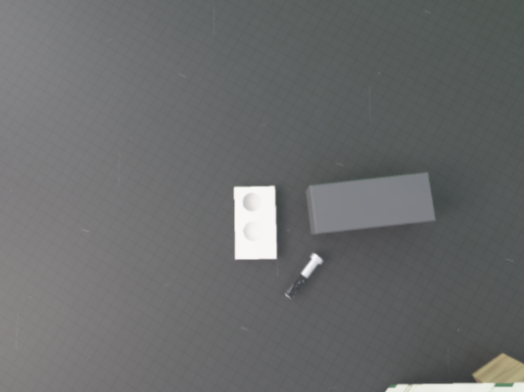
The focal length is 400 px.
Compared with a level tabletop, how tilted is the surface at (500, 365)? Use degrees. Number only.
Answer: 90
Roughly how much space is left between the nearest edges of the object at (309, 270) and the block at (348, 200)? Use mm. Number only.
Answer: 17
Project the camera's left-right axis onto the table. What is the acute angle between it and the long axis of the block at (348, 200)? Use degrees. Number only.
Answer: 6
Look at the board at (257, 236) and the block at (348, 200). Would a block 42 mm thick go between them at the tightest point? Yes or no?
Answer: no
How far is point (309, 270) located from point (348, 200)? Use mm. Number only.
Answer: 75
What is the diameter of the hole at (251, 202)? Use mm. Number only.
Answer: 18
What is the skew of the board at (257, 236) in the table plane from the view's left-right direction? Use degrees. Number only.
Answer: 89
